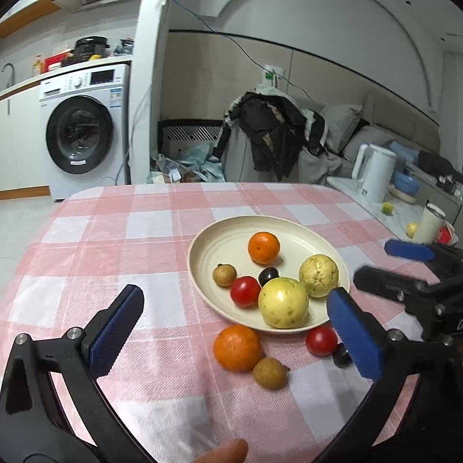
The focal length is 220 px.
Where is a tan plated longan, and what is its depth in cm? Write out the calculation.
Location: (224, 274)
Edge pixels: (212, 275), (237, 275)
Apparent size = 237 - 212 = 25 px
Real size ≈ 2.7 cm
Depth = focal length * real size / apparent size = 220 * 2.7 / 25 = 23.8 cm
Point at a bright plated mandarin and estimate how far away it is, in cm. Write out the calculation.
Location: (264, 248)
Edge pixels: (247, 248), (280, 248)
Apparent size = 280 - 247 = 33 px
Real size ≈ 4.1 cm
Depth = focal length * real size / apparent size = 220 * 4.1 / 33 = 27.3 cm
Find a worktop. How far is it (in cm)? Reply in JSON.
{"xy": [98, 249], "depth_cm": 26.6}
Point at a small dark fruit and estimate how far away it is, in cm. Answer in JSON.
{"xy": [342, 359], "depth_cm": 15.9}
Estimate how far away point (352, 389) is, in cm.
14.0
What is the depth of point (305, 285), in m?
0.228
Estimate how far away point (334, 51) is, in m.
1.490
